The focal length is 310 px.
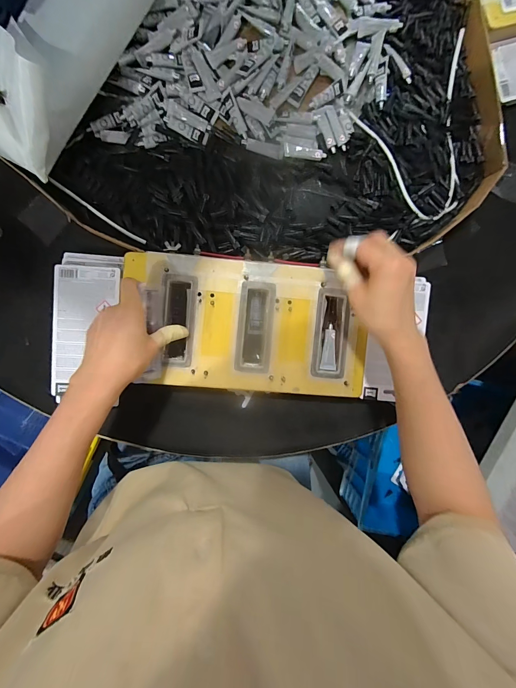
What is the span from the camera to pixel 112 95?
0.367m

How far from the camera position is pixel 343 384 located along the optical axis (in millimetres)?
402

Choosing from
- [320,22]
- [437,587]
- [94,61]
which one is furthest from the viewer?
[320,22]

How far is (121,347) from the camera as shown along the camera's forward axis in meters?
0.296

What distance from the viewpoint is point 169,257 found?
371 millimetres

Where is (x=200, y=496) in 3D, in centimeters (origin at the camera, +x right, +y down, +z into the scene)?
(-5.6, 14.4, 29.2)

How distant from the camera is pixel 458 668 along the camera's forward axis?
189mm

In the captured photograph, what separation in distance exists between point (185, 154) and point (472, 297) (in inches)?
17.43

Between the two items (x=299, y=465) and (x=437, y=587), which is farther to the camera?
(x=299, y=465)

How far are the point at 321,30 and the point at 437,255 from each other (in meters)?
0.332

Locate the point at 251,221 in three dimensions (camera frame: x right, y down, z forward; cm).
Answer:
(-1.0, -16.3, 40.2)

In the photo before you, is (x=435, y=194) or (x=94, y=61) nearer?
(x=94, y=61)

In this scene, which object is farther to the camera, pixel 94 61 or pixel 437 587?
pixel 94 61

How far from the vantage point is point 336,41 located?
38.2 cm

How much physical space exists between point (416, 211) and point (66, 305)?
47.2 cm

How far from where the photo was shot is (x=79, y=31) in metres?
0.309

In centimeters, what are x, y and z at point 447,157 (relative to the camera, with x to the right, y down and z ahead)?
(25.6, -25.5, 42.2)

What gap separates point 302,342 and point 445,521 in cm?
22.8

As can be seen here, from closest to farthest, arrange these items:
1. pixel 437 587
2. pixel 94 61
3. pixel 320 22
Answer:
pixel 437 587 → pixel 94 61 → pixel 320 22

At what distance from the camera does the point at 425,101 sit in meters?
0.412

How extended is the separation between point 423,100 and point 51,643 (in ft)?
2.114

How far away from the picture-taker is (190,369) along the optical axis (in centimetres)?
38.0

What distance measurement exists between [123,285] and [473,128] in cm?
51.2
